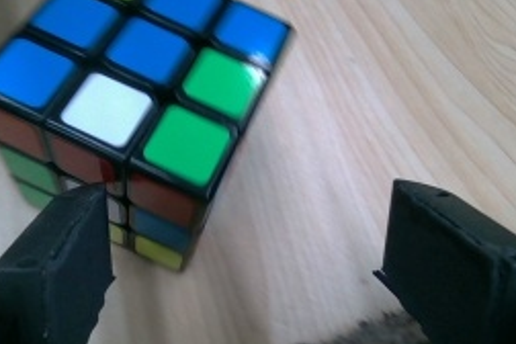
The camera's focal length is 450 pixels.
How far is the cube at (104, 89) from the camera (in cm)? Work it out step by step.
Physical span ≈ 5.4 cm
Edge pixels: (5, 44), (234, 148)
Apparent span = sqrt((234 - 5)^2 + (148 - 44)^2) = 252 px
Depth = focal length * physical span / apparent span = 450 * 5.4 / 252 = 9.6 cm
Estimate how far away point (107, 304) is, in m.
0.130
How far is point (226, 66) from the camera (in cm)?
10.2
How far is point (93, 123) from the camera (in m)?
0.092
